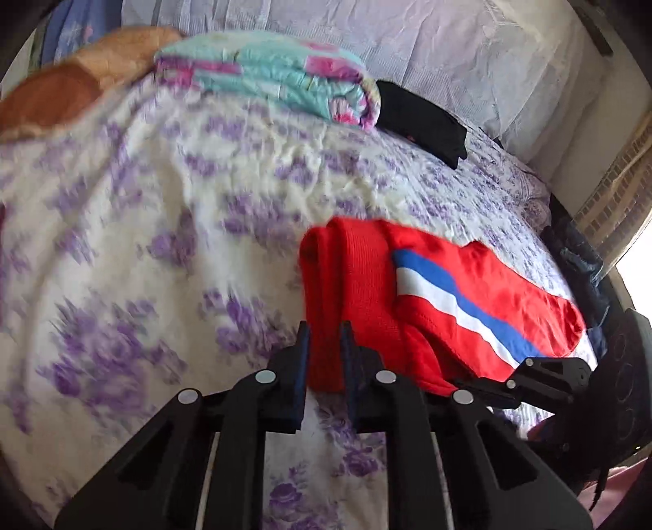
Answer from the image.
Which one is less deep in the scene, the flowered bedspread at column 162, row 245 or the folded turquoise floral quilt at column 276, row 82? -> The flowered bedspread is nearer.
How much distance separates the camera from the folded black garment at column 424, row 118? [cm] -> Looks like 52 cm.
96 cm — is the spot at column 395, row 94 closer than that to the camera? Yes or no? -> Yes
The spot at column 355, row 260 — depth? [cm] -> 14 cm.
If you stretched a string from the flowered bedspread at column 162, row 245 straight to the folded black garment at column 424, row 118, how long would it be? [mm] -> Approximately 638 mm.
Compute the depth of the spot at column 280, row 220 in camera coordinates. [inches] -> 8 in, roughly.
